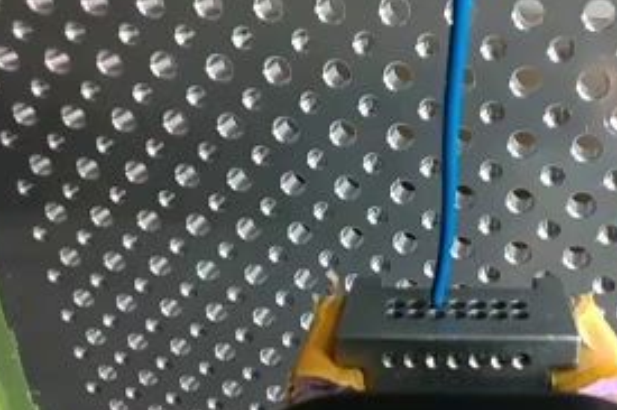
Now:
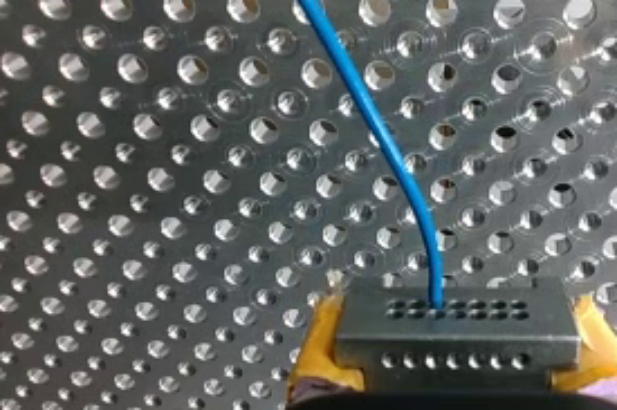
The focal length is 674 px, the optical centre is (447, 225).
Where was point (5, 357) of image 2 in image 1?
out of view
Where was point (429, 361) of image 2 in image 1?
moved
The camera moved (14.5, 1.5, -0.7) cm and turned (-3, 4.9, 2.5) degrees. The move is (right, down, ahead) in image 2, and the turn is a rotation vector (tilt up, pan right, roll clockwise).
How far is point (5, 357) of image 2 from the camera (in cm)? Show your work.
In image 1: out of view, so can't triangulate
Estimated depth ≈ 29.6 cm
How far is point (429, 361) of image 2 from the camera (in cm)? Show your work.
In image 1: it moved, so can't triangulate
Estimated depth ≈ 10.8 cm
